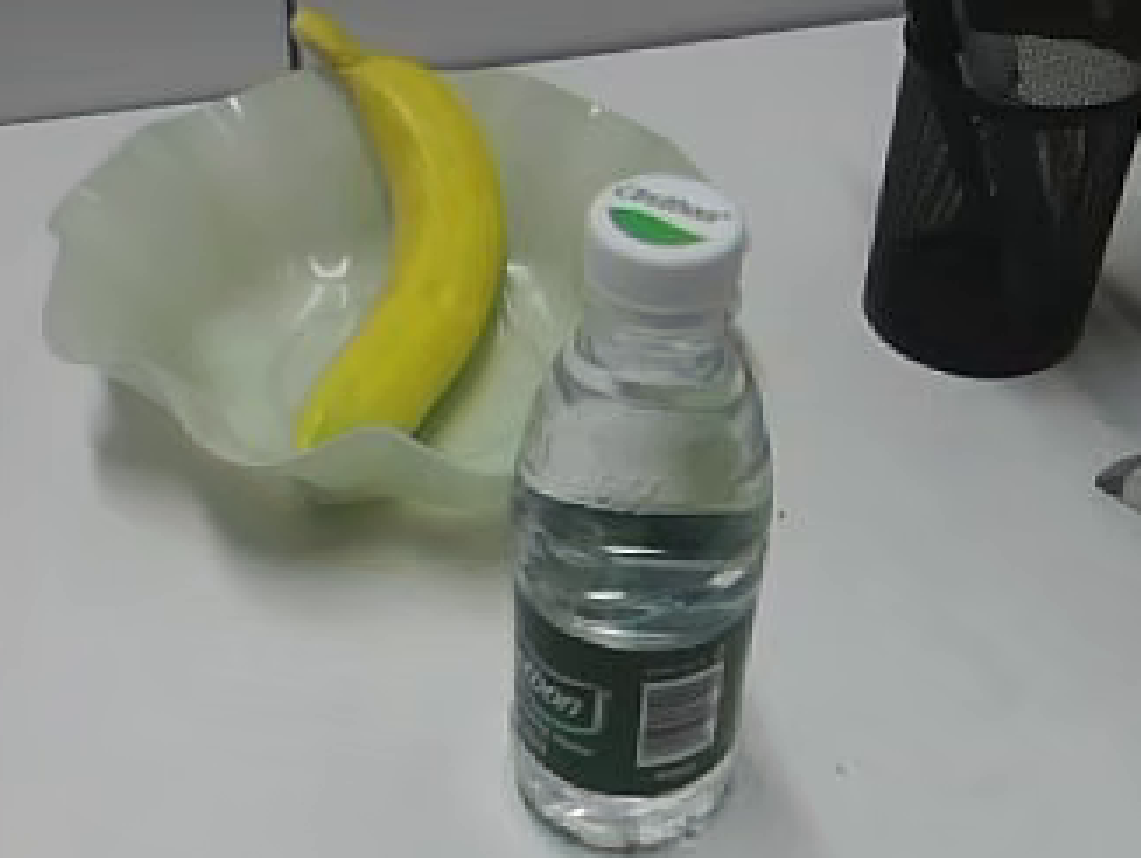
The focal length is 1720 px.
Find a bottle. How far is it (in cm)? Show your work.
Pixel: (642, 537)
Edges: (516, 513), (771, 513)
Apparent span = 771 - 516 = 255 px
True span: about 5.6 cm
Depth = focal length * true span / apparent span = 1720 * 5.6 / 255 = 37.8 cm
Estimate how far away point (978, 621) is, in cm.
50.5
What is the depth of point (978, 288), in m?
0.566
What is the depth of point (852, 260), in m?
0.633
